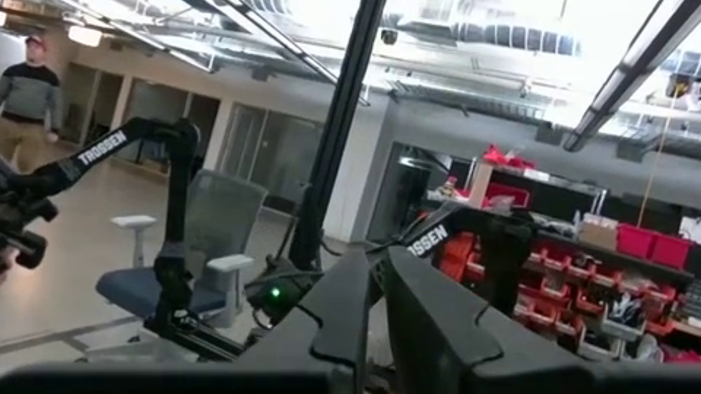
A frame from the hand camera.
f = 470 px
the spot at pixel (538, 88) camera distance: 4.50 m
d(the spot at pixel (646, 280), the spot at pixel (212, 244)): 1.95 m
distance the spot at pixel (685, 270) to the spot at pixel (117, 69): 5.39 m
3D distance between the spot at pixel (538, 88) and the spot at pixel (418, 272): 4.86 m
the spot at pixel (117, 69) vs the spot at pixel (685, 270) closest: the spot at pixel (685, 270)
